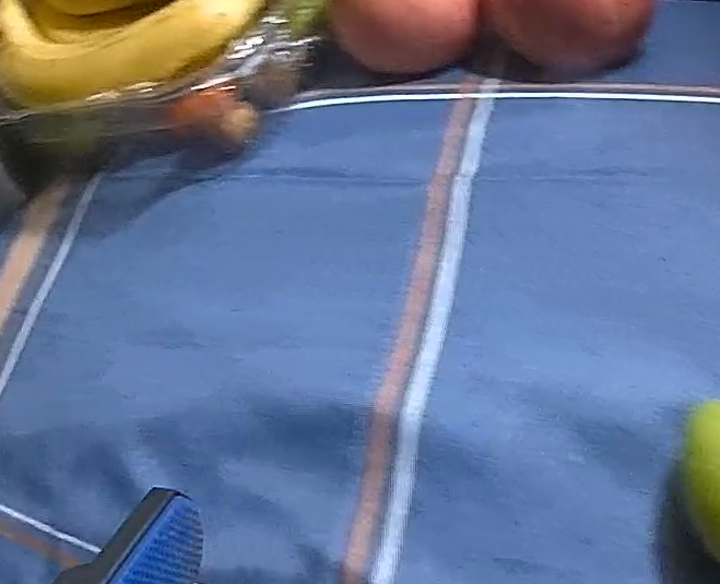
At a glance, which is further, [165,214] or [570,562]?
[165,214]

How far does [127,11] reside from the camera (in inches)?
12.63

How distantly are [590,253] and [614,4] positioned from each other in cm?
11.3

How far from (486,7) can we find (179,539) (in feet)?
0.857

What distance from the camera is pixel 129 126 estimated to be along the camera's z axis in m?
0.319

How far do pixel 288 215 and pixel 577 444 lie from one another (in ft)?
0.502

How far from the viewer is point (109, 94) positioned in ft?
0.951

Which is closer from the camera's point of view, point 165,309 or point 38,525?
point 38,525

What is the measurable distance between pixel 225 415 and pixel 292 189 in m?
0.105

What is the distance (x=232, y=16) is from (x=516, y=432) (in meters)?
0.216

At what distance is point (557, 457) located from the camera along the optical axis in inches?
7.56

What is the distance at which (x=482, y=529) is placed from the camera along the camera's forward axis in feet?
0.614

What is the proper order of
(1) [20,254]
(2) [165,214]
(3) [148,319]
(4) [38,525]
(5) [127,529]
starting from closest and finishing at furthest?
(5) [127,529], (4) [38,525], (3) [148,319], (2) [165,214], (1) [20,254]

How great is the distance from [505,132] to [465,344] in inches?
3.94

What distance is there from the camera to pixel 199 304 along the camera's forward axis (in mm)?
270

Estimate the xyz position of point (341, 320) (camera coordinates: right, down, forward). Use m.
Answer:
(-0.007, 0.010, 0.244)

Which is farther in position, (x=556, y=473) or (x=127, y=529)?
(x=556, y=473)

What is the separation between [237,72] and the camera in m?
0.272

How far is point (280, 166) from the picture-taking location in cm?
30.0

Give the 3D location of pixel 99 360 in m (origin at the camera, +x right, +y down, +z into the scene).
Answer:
(-0.112, 0.029, 0.270)

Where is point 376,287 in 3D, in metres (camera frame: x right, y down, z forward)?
(0.006, -0.002, 0.248)

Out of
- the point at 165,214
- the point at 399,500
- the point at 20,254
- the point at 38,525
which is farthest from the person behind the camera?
the point at 20,254

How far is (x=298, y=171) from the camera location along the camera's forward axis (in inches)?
11.62
